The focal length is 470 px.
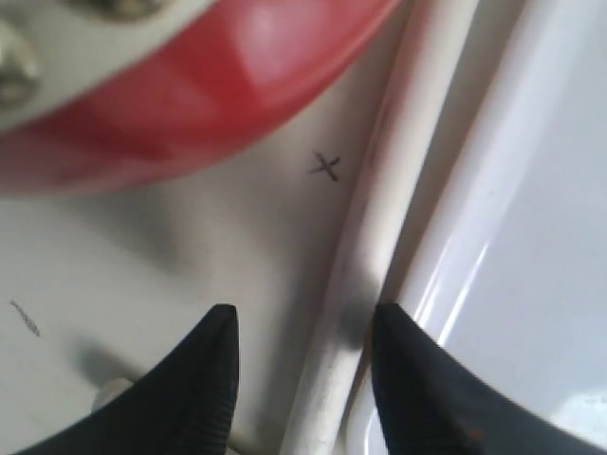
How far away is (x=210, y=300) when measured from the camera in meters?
0.143

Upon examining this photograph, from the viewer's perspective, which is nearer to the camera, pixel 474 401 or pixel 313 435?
pixel 474 401

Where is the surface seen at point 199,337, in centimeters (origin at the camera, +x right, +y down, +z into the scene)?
(-2.1, 2.6, 9.6)

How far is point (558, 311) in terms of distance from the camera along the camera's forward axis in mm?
134

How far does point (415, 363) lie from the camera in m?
0.087

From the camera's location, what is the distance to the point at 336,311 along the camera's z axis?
0.133m

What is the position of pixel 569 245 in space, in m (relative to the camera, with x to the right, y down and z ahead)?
(0.074, 0.010, 0.130)

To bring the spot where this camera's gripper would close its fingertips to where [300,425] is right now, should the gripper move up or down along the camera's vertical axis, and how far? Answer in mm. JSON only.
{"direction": "down", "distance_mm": 33}

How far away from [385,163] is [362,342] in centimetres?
5.2

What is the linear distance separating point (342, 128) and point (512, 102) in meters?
0.044

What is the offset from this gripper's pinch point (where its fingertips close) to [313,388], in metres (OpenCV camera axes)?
(0.002, 0.019, 0.019)

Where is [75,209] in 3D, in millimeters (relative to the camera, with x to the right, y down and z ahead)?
(-67, 0, 140)

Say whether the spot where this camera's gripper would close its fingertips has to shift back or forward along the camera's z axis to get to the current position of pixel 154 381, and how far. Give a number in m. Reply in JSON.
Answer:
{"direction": "back", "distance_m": 0.040}

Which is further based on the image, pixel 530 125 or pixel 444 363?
pixel 530 125

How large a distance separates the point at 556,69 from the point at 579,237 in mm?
46

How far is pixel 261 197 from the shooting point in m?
0.135

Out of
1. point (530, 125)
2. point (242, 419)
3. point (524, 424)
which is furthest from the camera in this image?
point (242, 419)

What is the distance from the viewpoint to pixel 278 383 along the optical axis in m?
0.147

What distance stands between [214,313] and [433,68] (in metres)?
0.080

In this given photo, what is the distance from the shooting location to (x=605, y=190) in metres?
0.127

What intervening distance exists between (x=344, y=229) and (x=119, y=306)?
7.3cm

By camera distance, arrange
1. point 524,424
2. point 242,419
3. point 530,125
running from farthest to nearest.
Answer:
1. point 242,419
2. point 530,125
3. point 524,424

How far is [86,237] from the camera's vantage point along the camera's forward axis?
14.1cm

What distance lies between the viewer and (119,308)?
0.145 metres

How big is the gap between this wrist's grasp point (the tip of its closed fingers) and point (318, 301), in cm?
2.1

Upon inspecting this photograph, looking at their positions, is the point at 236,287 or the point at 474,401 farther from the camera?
the point at 236,287

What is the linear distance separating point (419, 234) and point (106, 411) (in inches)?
3.56
